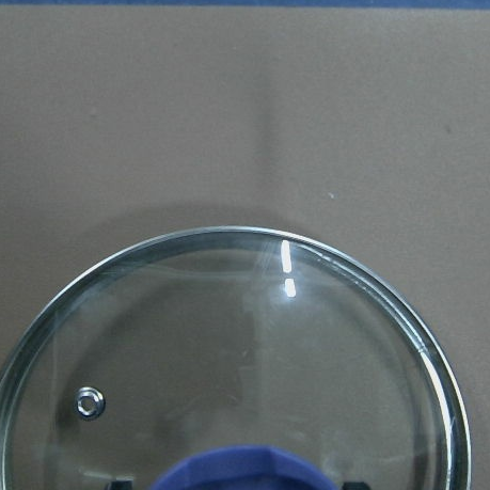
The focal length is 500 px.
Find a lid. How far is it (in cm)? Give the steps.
Pixel: (217, 337)
Endpoints: (10, 358), (444, 358)
Apparent size = 444 - 10 = 434 px
Real size ≈ 16.6 cm
Depth = focal length × real size / apparent size = 500 × 16.6 / 434 = 19.1 cm
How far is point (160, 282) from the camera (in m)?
0.190
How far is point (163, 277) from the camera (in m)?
0.190
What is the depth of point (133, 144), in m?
0.189
